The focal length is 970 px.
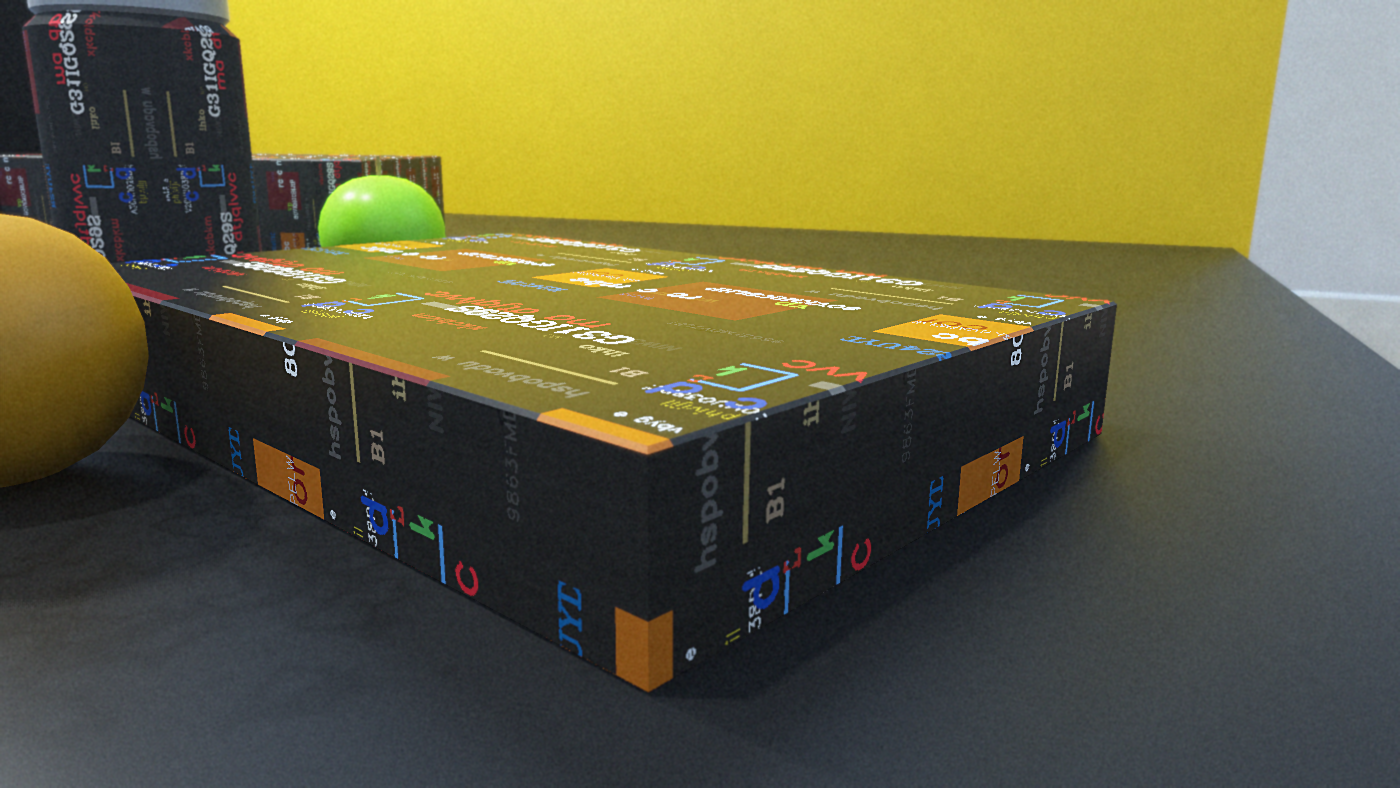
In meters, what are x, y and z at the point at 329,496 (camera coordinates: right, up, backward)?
(-0.073, -0.020, -0.191)

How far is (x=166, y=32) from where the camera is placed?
14.10 inches

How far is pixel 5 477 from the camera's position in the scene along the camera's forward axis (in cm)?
20.1

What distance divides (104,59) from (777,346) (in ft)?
0.997

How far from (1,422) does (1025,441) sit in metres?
0.214

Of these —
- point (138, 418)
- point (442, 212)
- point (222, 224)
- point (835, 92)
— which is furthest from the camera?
point (835, 92)

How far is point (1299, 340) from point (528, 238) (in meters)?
0.313

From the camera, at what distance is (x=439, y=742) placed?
0.125 meters

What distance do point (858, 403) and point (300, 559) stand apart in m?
0.105

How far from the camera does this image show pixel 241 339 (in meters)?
0.205

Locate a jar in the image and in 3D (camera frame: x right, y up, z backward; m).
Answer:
[144, 126], at (-0.207, 0.100, -0.360)

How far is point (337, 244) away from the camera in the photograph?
46.6cm

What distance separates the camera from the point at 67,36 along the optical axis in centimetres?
34.9

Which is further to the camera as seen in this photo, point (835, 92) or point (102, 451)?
point (835, 92)

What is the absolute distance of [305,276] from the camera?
27.6 cm

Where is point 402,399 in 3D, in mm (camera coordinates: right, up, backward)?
(-51, -1, -165)

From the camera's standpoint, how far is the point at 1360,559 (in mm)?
183

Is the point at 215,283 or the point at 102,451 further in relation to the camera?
the point at 215,283
